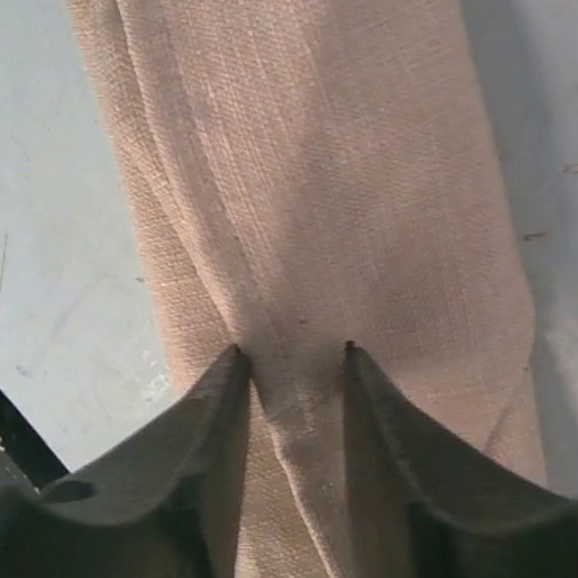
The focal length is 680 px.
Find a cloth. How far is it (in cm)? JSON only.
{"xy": [305, 141], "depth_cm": 14.0}
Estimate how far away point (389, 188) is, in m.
0.14
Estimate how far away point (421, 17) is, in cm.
13.4
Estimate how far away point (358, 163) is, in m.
0.14
